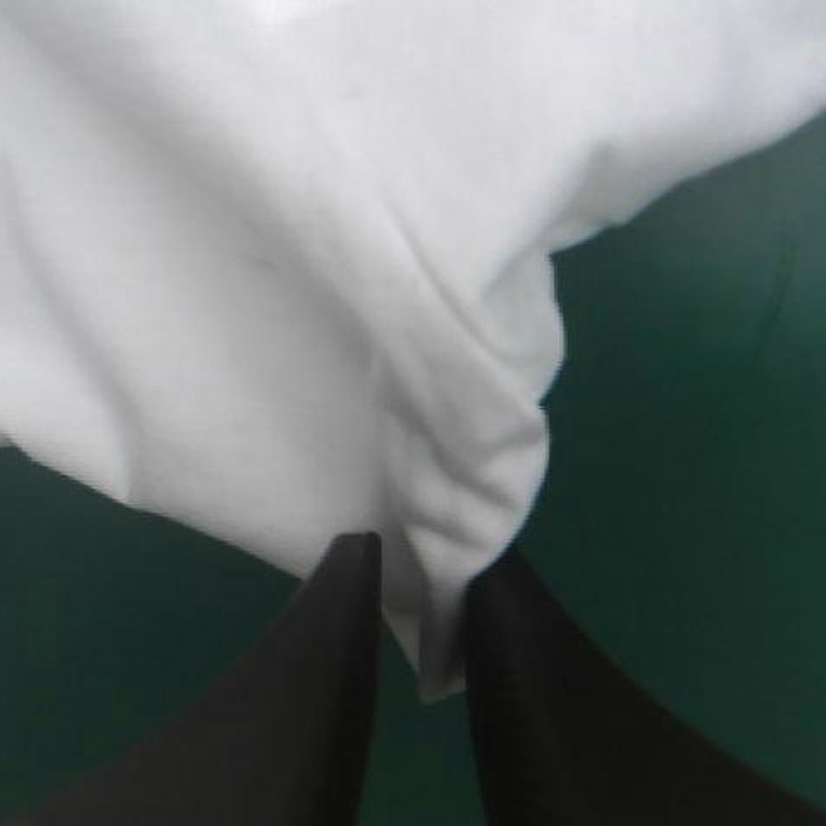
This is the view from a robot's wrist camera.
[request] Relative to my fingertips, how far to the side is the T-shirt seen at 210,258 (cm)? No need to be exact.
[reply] 3 to the left
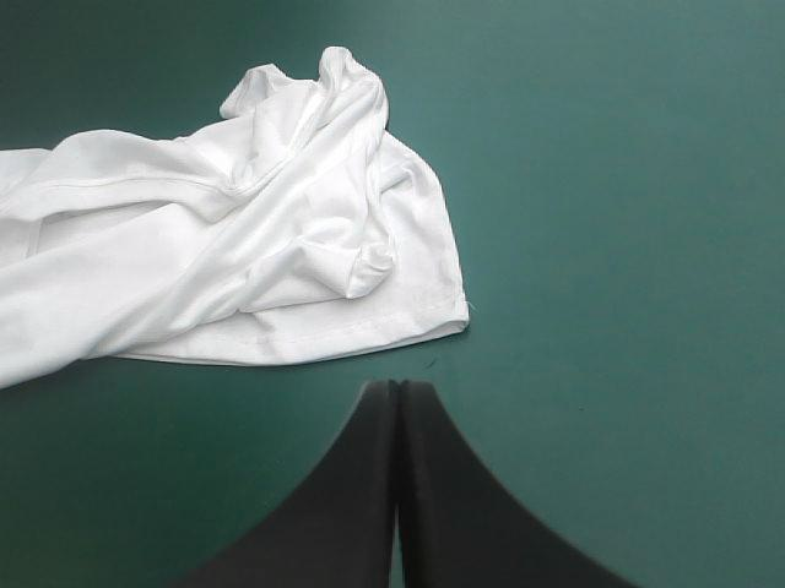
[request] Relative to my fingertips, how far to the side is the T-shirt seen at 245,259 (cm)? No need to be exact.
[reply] 10 to the left
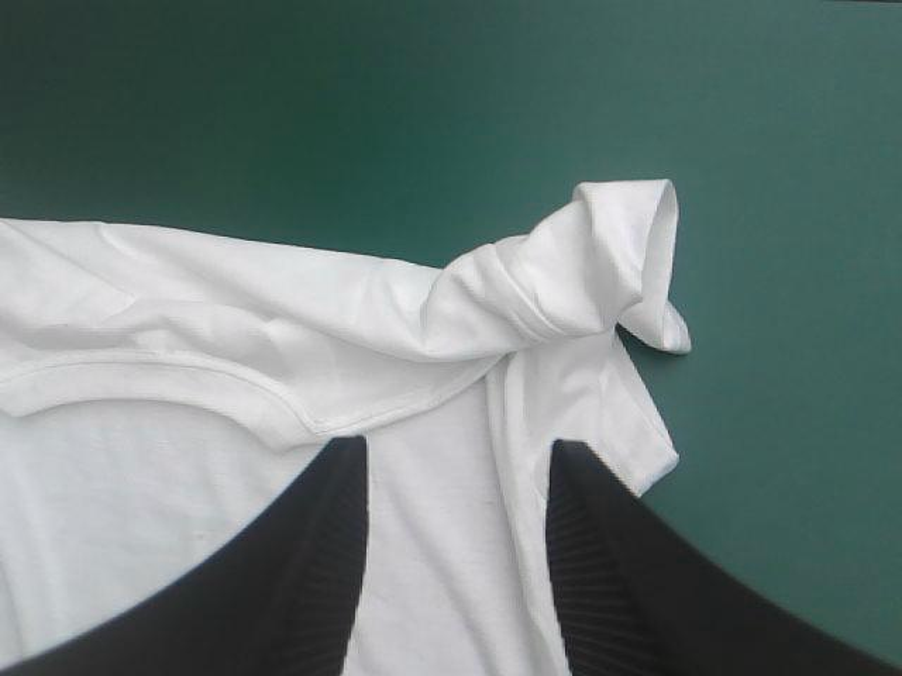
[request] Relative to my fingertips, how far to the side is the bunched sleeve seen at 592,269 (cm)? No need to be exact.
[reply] 5 to the right
